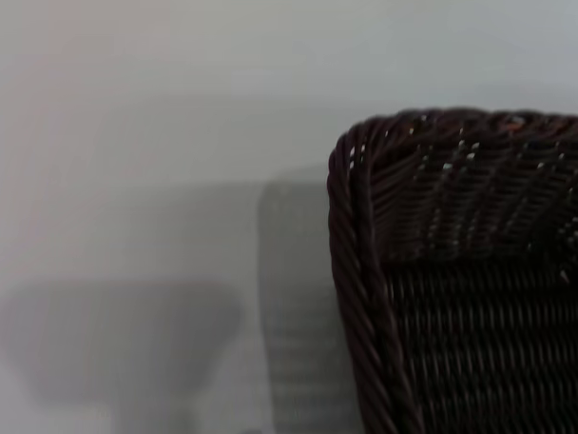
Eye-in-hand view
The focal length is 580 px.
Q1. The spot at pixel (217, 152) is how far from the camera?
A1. 336 mm.

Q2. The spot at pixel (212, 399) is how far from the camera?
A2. 266 mm.

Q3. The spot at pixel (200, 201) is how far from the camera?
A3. 316 mm.

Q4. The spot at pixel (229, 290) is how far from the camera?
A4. 294 mm.

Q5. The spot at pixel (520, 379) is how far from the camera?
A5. 311 mm.

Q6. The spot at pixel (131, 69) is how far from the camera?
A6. 352 mm.

